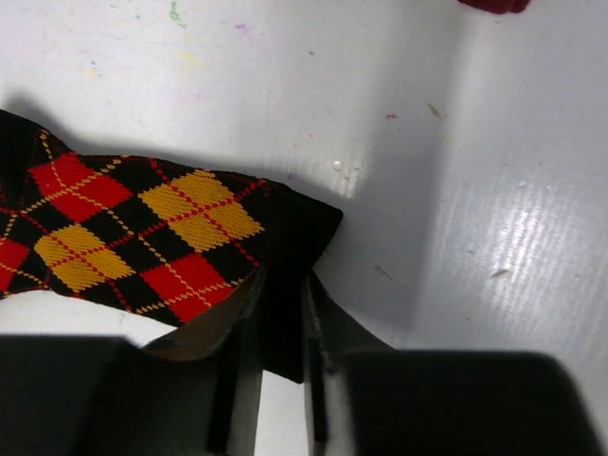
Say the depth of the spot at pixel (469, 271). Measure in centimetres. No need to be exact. Roughly 13cm.
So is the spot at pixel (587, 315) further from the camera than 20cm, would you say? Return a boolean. false
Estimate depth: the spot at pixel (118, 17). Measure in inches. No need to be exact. It's 6in away.
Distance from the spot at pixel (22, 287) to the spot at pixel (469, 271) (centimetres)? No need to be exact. They're about 23cm apart.
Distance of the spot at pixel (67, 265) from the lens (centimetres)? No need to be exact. Maybe 19cm.
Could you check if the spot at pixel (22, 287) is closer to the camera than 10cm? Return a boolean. false
